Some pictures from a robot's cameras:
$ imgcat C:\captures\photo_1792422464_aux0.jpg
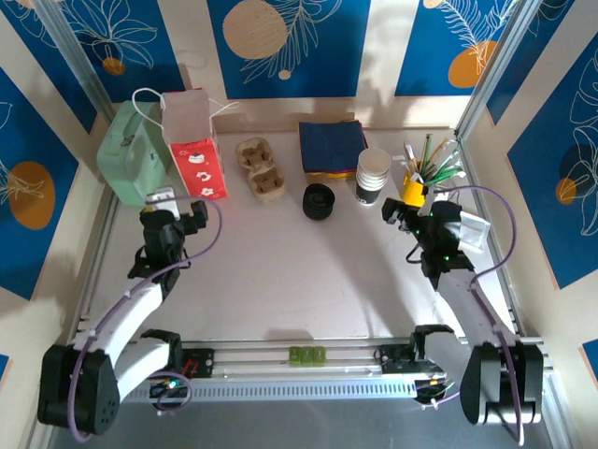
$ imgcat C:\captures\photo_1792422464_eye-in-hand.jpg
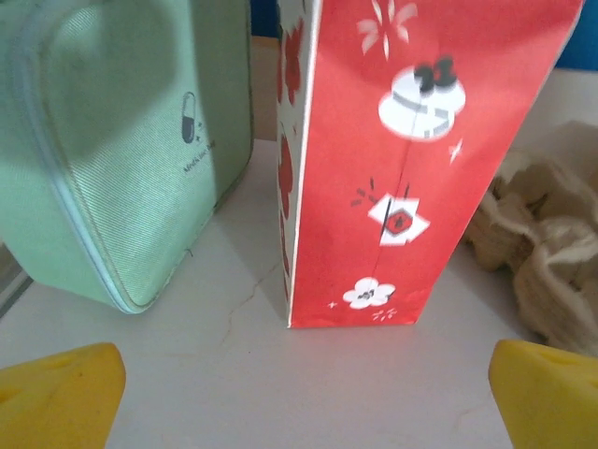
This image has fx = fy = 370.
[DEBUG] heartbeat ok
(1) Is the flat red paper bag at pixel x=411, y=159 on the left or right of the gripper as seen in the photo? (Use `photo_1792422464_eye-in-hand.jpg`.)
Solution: right
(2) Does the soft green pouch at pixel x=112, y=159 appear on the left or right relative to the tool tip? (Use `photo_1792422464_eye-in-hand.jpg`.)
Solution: left
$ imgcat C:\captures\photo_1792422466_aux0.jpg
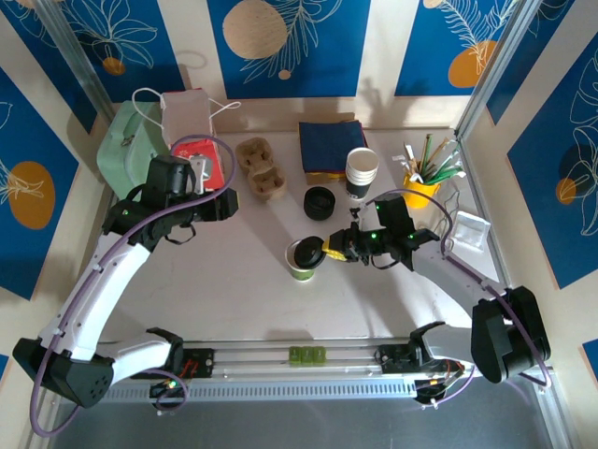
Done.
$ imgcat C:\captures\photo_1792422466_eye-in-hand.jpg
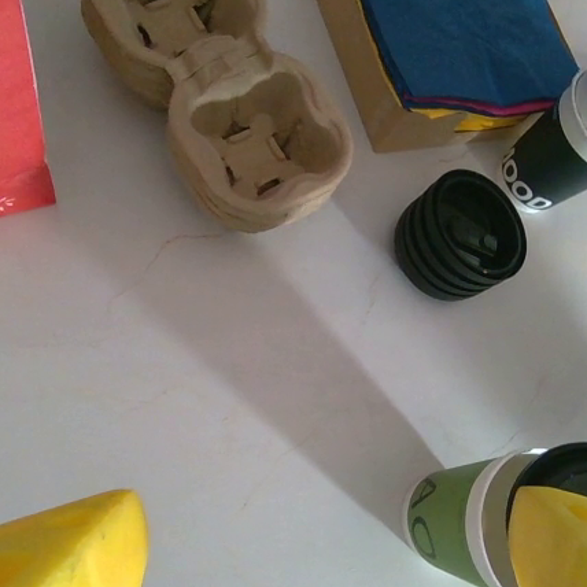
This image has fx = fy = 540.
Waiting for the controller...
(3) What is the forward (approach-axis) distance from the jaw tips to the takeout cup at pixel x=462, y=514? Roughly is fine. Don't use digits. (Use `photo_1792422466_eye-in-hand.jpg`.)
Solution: fifteen centimetres
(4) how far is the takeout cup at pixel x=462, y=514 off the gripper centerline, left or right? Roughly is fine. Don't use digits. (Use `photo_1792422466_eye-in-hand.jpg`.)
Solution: right eight centimetres
